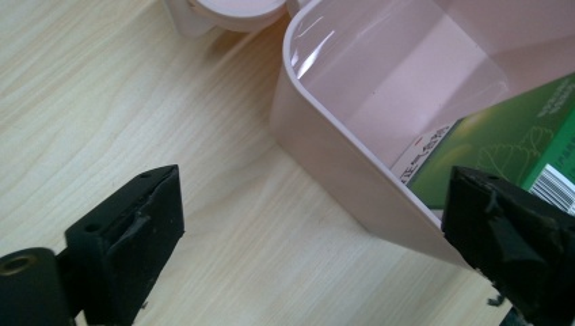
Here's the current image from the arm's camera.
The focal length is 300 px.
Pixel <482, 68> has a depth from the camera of 0.280 m.
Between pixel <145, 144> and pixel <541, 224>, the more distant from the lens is pixel <145, 144>.
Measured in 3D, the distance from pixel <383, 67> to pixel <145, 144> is 0.214 m.
